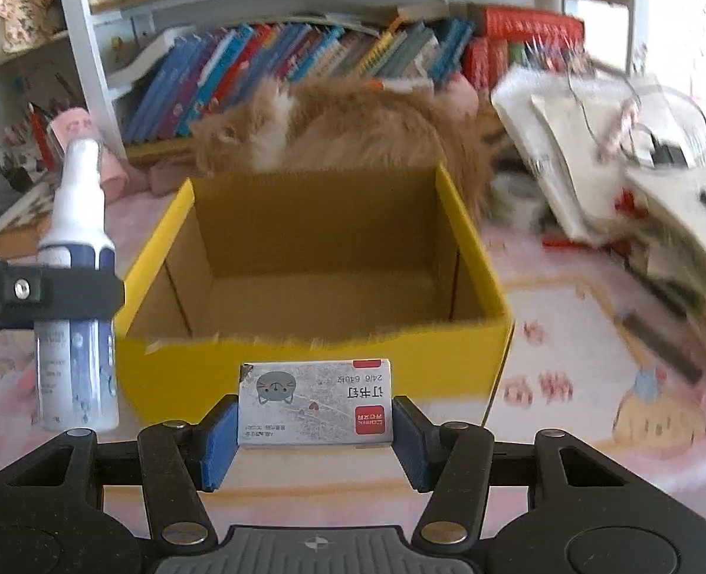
Which is at less depth: pixel <583, 406> or pixel <217, 515>? -> Pretty sure it's pixel <217, 515>.
How far into the scene is pixel <544, 107>, counting from the camera (mm)? A rough figure will do. -> It's 537 mm away.
Need depth of pixel <613, 455> from the camera. Measure in mm. A rough figure will do. -> 272 mm.
the depth at pixel <683, 277> (mm)? A rough figure will do. -> Estimated at 374 mm.
Please estimate how far pixel <217, 515> lies from pixel <613, 455>. Measure in mm. A rough figure will do. -> It comes to 286 mm.
camera to pixel <654, 372> distance pls
Measure in mm. A rough figure will do. -> Estimated at 327 mm.
Q: distance between pixel <683, 277> and pixel <213, 402> (mm)? A rough figure will do. -> Around 463 mm, point to point.
From this vantage point, how far off is pixel <213, 402> (mm)? A rough figure will do. -> 254 mm.
